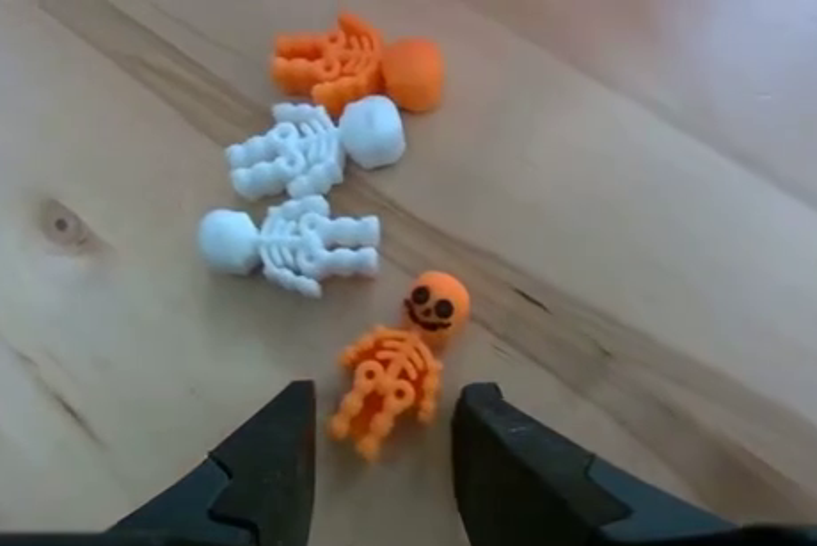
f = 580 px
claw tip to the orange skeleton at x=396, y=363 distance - 13 mm.
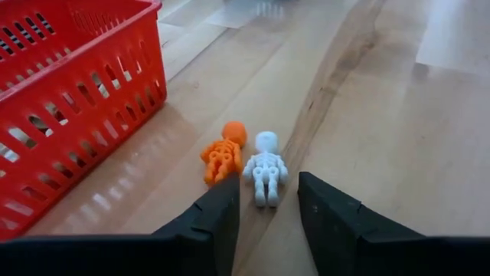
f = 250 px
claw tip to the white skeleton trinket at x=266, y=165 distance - 8 mm.
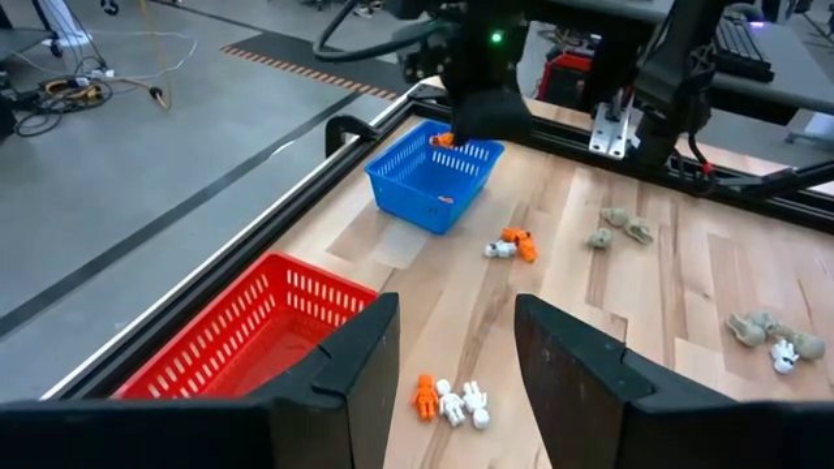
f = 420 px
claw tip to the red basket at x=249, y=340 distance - 292 mm.
